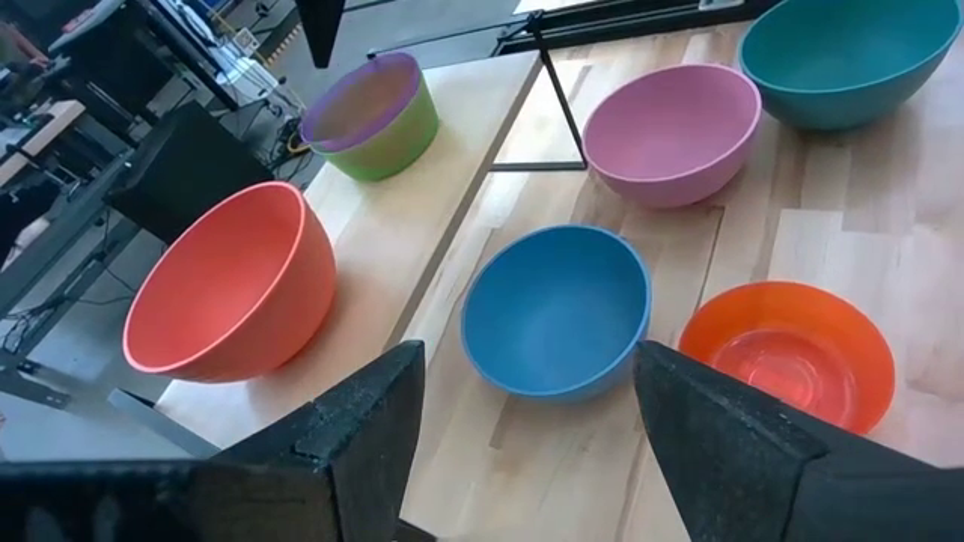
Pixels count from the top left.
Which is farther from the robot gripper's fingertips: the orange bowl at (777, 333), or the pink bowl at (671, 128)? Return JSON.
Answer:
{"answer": "pink bowl"}
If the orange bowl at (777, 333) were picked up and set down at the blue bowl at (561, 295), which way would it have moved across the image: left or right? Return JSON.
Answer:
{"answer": "left"}
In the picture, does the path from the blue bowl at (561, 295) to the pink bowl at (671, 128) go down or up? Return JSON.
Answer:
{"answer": "up"}
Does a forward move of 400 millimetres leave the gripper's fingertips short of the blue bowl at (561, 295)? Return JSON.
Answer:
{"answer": false}
